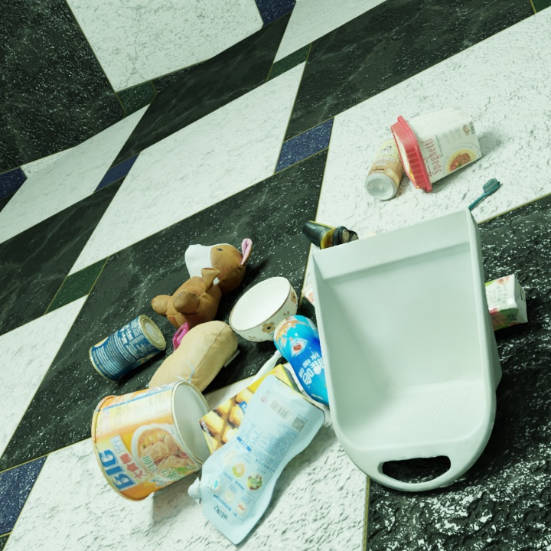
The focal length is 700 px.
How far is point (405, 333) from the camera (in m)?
0.71
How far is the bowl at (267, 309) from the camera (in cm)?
110.7
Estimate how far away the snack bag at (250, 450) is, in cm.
87.6
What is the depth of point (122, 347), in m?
1.22
